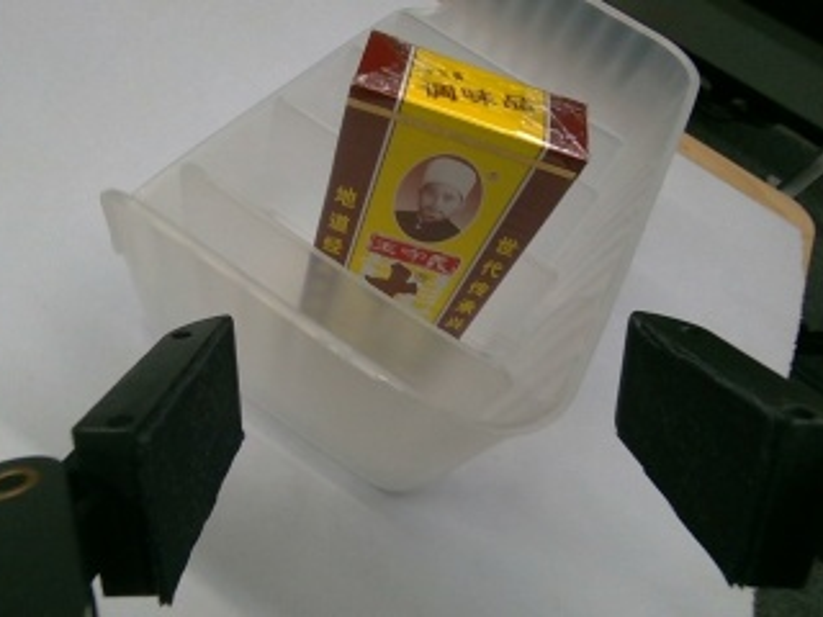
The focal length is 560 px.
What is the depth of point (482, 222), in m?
0.157
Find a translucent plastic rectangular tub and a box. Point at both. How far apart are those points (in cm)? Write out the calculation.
Translucent plastic rectangular tub: at (399, 397), depth ≈ 13.0 cm
Box: at (461, 155), depth ≈ 14.0 cm
Offset across the image ≈ 6.1 cm
Depth offset = 14.0 - 13.0 = 1.0 cm
Distance = √(offset across the image² + depth offset²) = √(6.1² + 1.0²) = 6.2 cm
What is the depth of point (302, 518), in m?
0.196
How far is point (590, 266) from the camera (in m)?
0.198
